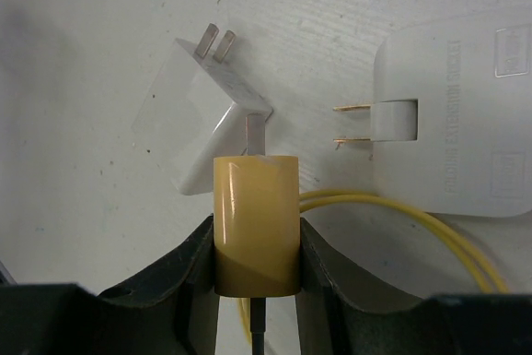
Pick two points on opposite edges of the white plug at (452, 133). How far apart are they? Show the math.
Physical size ≈ 6.3 cm
Endpoints: (452, 19), (452, 213)
Size in pixels = 213 - 19 = 194 px
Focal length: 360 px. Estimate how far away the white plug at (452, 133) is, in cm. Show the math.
Distance = focal length · physical size / size in pixels = 360 · 6.3 / 194 = 11.7 cm
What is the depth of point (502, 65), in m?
0.109
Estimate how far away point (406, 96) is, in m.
0.126
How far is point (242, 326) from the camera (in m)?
0.198
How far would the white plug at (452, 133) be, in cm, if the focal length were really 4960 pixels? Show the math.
Distance = focal length · physical size / size in pixels = 4960 · 6.3 / 194 = 161.1 cm
